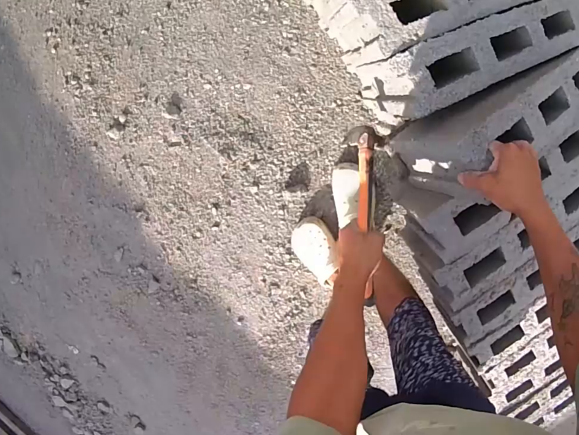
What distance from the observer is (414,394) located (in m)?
0.51

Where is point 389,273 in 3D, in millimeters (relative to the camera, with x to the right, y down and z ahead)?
(205, 113, 725)

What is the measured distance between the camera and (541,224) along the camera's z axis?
32.0 cm

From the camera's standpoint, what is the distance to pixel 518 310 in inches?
22.37

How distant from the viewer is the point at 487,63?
441 millimetres

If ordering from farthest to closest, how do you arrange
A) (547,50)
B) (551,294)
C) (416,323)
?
(416,323) → (547,50) → (551,294)

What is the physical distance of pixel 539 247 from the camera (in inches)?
12.80

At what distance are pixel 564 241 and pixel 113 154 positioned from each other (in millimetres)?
1026

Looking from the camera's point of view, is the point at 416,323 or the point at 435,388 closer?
the point at 435,388

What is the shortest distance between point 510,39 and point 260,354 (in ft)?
3.64

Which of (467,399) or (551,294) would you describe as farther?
(467,399)

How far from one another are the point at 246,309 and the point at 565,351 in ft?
3.06

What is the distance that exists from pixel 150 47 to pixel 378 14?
0.66 meters

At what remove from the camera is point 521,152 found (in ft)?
1.21

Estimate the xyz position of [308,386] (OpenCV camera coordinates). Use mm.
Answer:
(18, 189, 379)

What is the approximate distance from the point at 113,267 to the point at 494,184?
1.05 metres

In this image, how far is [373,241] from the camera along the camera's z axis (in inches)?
20.99

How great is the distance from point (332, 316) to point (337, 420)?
147 millimetres

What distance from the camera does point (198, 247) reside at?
40.55 inches

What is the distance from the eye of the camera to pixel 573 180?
1.601 ft

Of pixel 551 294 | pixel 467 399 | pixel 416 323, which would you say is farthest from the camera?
pixel 416 323

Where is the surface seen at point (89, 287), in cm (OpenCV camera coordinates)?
(-67.0, 19.8, 106.2)
